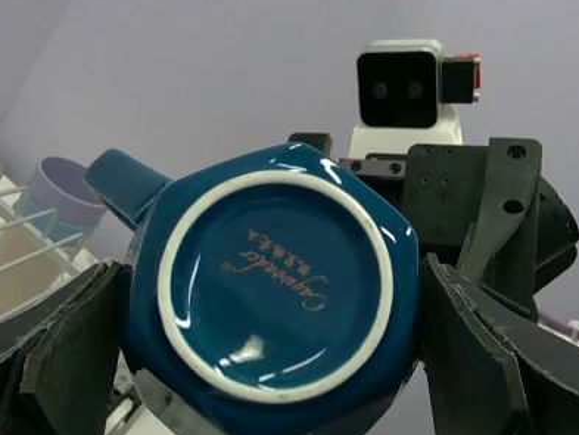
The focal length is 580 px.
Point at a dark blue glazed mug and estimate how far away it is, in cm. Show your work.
Position in the image: (270, 336)
Endpoints: (128, 310), (415, 298)
Size in pixels = sqrt((415 - 128)^2 + (310 - 298)^2) = 287 px
True size: about 6.2 cm
Distance from the camera = focal length * true size / size in pixels = 580 * 6.2 / 287 = 12.5 cm
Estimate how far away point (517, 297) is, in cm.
23.7
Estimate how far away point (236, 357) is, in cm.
11.6
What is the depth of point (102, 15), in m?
0.880
